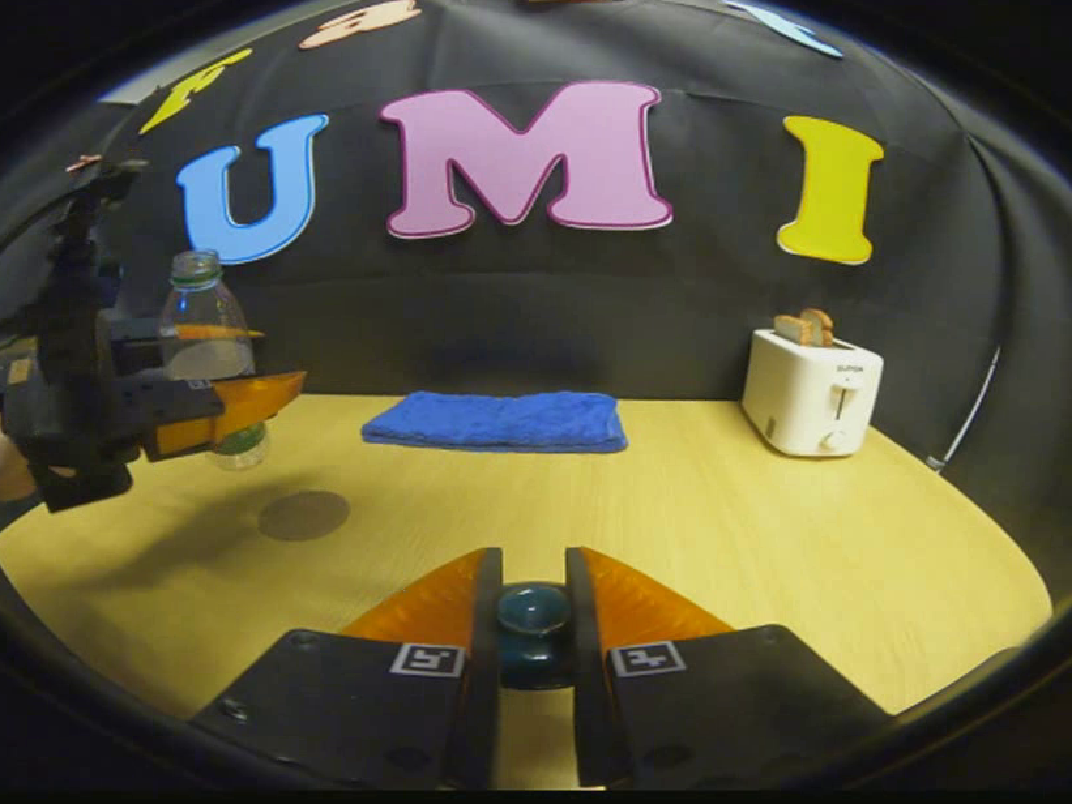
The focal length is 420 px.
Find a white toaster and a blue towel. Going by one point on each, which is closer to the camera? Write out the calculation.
White toaster: at (810, 386), depth ≈ 41.3 cm
Blue towel: at (560, 422), depth ≈ 57.1 cm
Depths: 41.3 < 57.1
Closer: white toaster
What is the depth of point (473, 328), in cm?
63.7
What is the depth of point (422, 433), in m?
0.554
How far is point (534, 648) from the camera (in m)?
0.094
